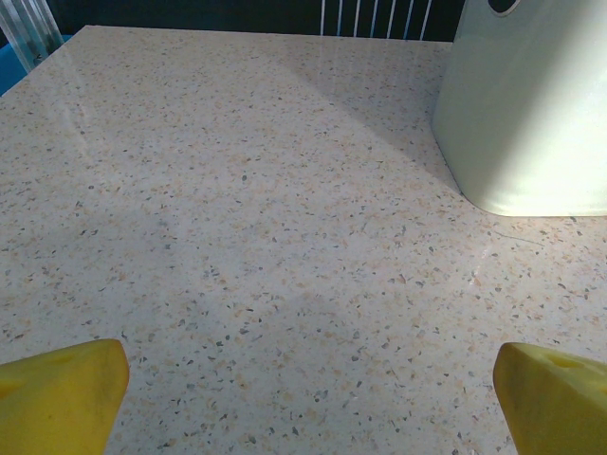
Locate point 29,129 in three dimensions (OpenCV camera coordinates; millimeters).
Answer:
(-215, -77, 287)

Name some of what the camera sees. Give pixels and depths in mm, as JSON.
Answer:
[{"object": "cream utensil holder", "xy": [531, 105], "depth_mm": 184}]

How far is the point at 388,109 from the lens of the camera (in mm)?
315

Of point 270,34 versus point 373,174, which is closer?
point 373,174

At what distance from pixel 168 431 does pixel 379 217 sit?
0.519 feet

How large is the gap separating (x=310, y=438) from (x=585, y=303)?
158 millimetres

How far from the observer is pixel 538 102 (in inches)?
7.15

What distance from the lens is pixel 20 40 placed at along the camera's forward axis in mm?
387

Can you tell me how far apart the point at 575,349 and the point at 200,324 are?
0.18 metres

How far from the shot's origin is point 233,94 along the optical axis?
32.7 cm

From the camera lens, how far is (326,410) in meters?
0.15

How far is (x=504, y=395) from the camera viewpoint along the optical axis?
0.09m

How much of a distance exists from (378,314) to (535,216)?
5.12 inches

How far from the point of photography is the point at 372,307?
7.39 inches

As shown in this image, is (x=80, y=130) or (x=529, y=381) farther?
(x=80, y=130)

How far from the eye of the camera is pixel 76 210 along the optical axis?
228mm

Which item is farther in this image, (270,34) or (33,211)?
(270,34)

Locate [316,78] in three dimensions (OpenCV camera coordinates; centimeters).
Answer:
(1.2, -14.2, 35.1)
